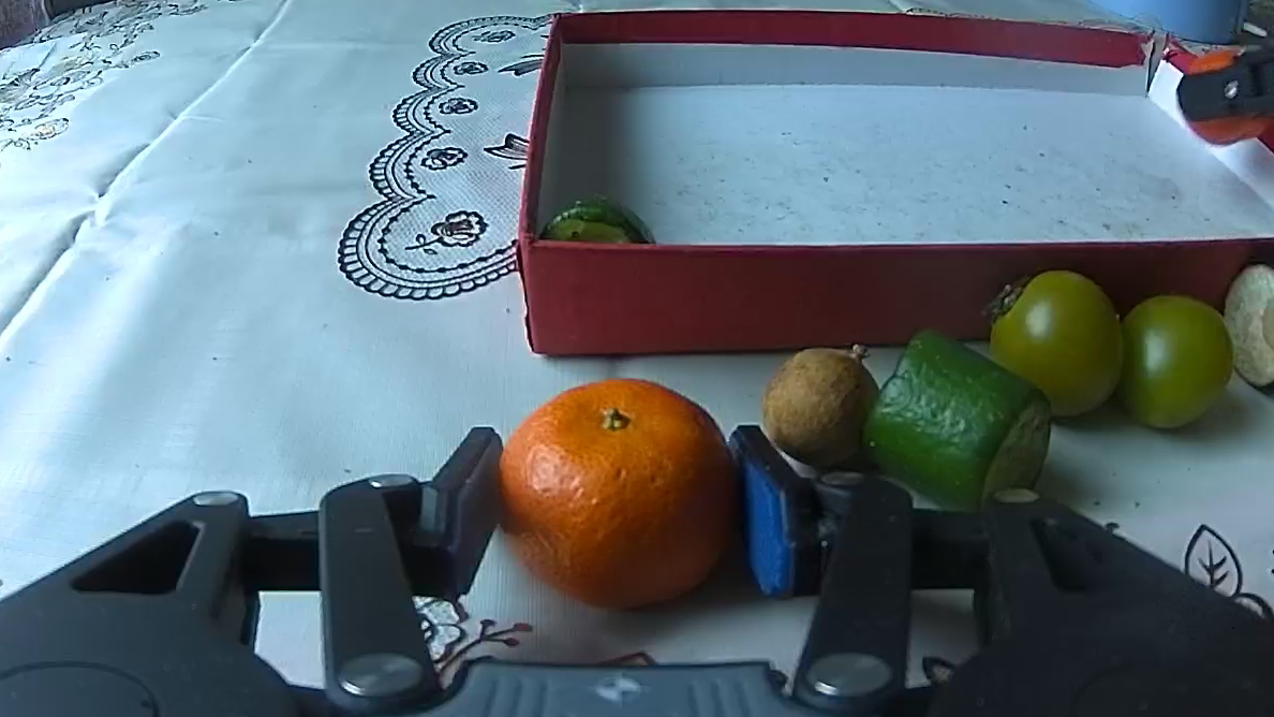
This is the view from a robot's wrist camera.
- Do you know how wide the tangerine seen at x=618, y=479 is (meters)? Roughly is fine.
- I'd say 0.04 meters.
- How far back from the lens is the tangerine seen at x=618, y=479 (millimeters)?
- Close to 127 millimeters.
